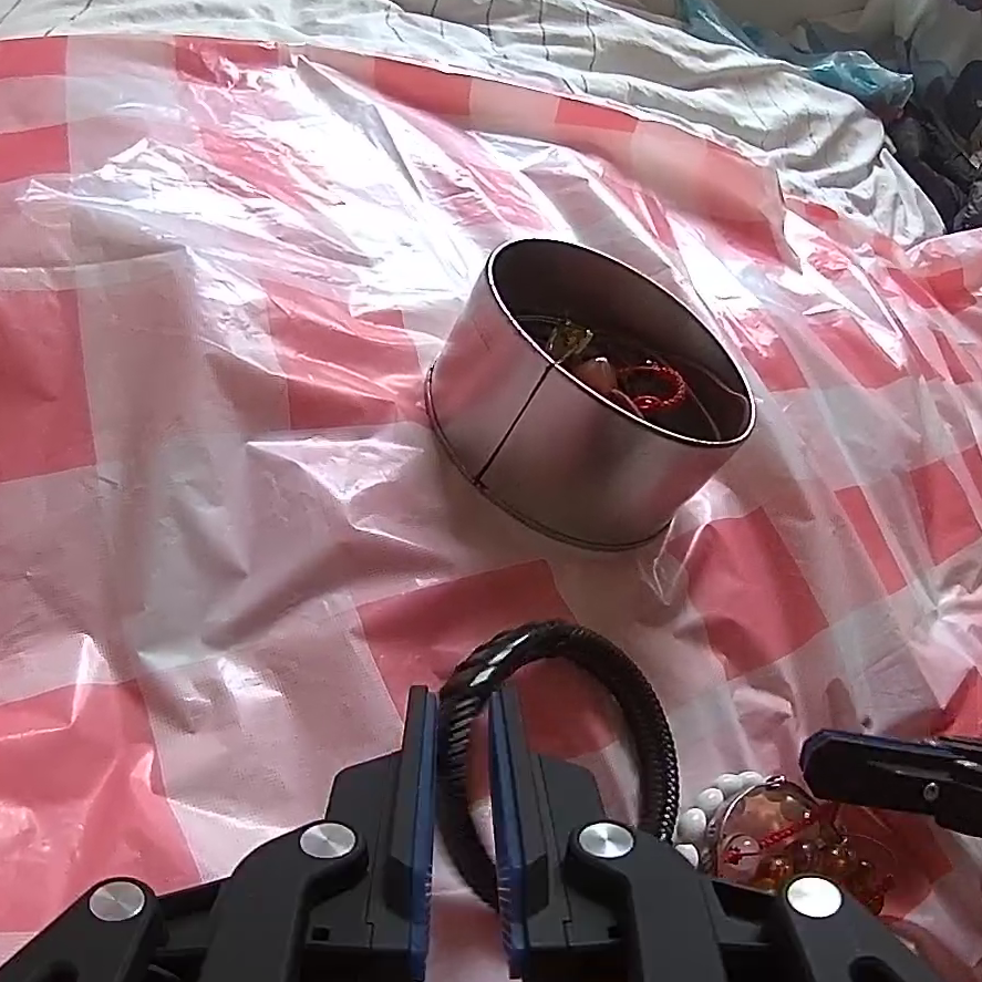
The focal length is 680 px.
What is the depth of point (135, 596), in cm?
14.7
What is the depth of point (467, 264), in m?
0.27
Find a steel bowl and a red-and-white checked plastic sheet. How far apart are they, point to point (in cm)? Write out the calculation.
Steel bowl: pixel (577, 467), depth: about 18.4 cm
Red-and-white checked plastic sheet: pixel (23, 517), depth: about 14.2 cm
Difference in the image plane: about 13.8 cm
Depth difference = 18.4 - 14.2 = 4.2 cm
Straight-line distance = sqrt(difference in the image plane^2 + depth difference^2) = sqrt(13.8^2 + 4.2^2) = 14.4 cm
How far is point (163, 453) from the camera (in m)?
0.16
